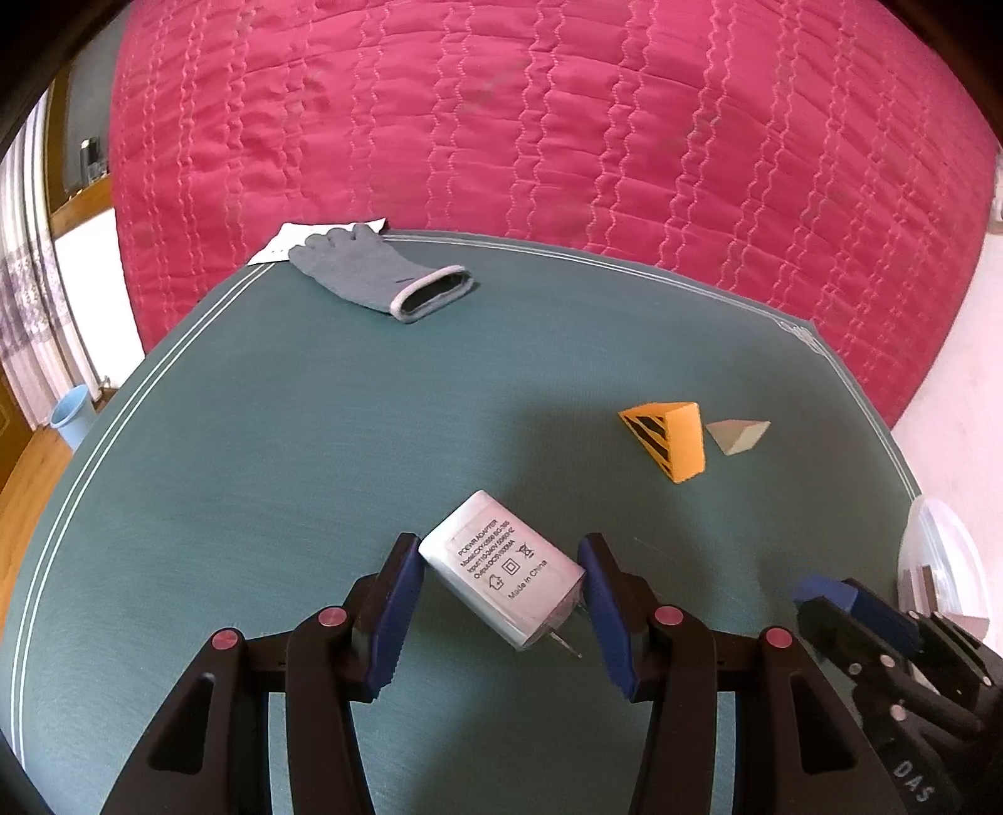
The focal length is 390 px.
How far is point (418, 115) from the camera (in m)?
0.317
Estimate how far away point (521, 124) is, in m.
0.327
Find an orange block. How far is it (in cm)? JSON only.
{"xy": [670, 431], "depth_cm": 19.6}
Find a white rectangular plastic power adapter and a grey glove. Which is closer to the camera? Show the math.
White rectangular plastic power adapter: at (520, 584), depth ≈ 10.2 cm
Grey glove: at (353, 264), depth ≈ 29.5 cm
Compare the depths: 10.2 < 29.5
Closer: white rectangular plastic power adapter
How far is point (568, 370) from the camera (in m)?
0.258
